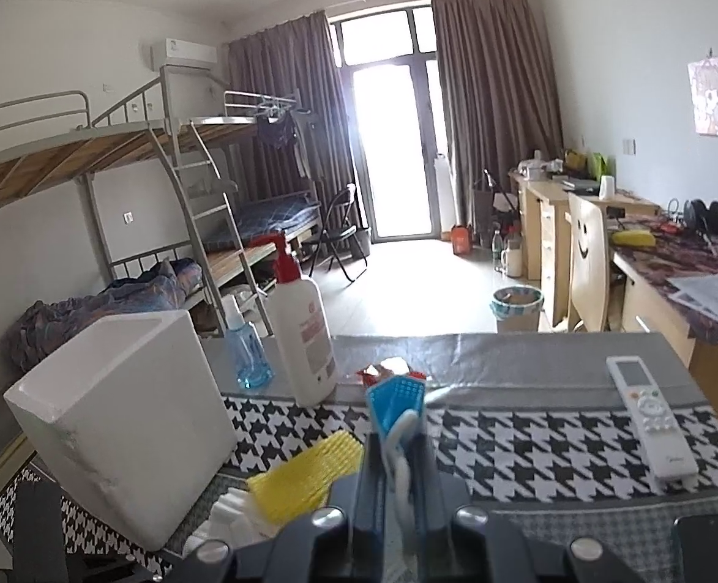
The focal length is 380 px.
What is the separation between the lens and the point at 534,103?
3015mm

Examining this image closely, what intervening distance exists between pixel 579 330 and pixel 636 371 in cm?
101.7

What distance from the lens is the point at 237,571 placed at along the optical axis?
0.06 metres

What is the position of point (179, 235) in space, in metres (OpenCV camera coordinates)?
(-1.672, -0.564, 3.207)

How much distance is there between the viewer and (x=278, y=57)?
346.1 centimetres

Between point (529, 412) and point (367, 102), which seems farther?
point (367, 102)

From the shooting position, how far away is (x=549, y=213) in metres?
1.65

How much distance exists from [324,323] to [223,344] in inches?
11.41

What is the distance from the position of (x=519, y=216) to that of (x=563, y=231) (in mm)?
1346

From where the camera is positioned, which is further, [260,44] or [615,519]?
[260,44]

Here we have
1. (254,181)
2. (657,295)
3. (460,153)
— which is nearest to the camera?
(657,295)

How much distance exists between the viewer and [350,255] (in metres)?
3.63

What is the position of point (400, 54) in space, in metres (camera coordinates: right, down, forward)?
(0.356, -2.530, 3.372)

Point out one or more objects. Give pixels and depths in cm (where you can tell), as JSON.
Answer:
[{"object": "mask", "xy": [396, 402], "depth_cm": 11.3}, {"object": "dark phone", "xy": [715, 549]}, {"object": "blue bottle", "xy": [246, 353], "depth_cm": 47.2}, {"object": "remote control", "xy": [650, 415], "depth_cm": 26.3}, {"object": "white pump bottle", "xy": [302, 335], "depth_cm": 39.2}]

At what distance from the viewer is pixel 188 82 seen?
3167 mm

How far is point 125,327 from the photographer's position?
1.163 feet

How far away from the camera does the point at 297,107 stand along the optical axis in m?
3.48

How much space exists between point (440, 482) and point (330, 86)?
4.05m
